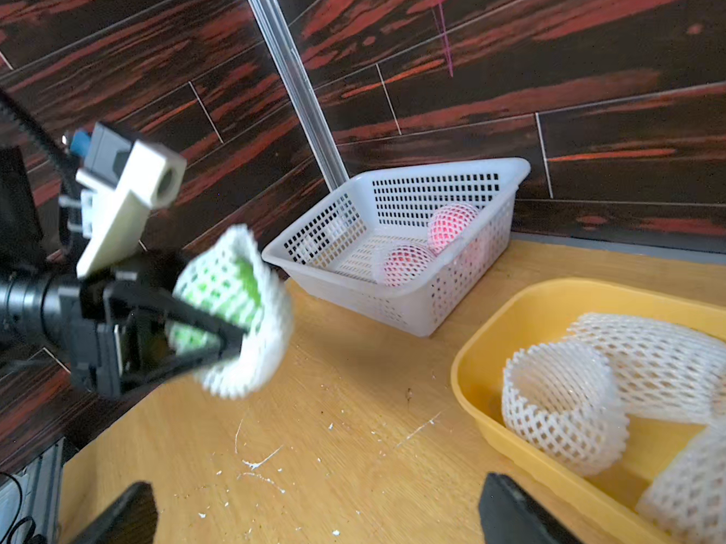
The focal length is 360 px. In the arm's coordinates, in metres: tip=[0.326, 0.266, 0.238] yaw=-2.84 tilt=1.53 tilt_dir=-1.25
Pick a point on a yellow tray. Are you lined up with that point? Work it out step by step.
Yellow tray: pixel (655, 445)
Spot straight below the gripper: below the image
Gap right in the image ~ 0.169 m
Gap up in the image ~ 0.119 m
Image right, in the arm's axes = (cos(yaw), sin(yaw)) = (cos(-2.84), sin(-2.84)) = (-0.955, -0.297)
Image up, in the arm's axes = (-sin(yaw), cos(yaw)) = (0.297, -0.955)
Move = gap right * image right + gap up * image up = 0.169 * (-0.955, -0.297) + 0.119 * (0.297, -0.955) = (-0.126, -0.164) m
Goal = tip + move = (0.326, 0.266) + (-0.126, -0.164) = (0.200, 0.102) m
Distance to move = sqrt((-0.126)**2 + (-0.164)**2) = 0.207 m
Lined up (within 0.02 m)? 0.207 >= 0.02, so no
